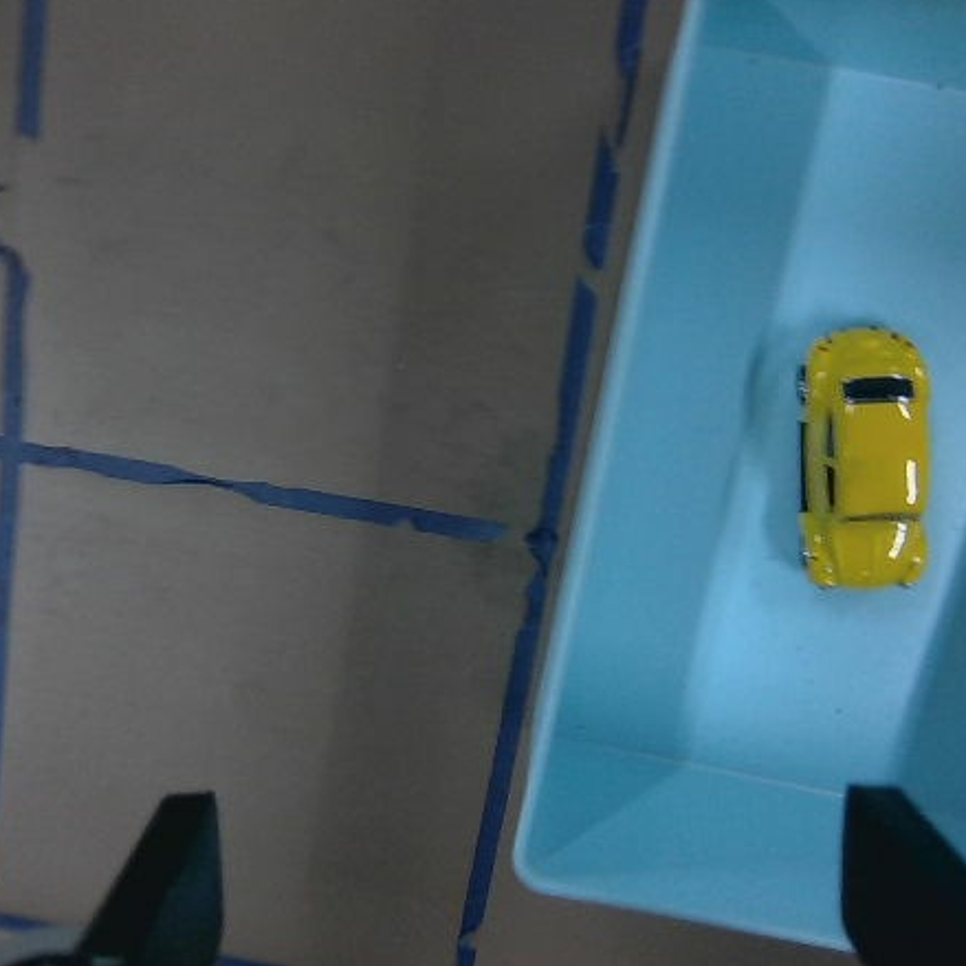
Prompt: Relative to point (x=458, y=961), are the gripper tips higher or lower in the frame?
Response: Higher

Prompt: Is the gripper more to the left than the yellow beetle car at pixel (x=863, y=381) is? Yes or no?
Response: Yes

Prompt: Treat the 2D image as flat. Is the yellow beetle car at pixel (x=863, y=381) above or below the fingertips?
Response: Above

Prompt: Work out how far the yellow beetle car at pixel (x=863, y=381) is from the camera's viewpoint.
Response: 38 cm

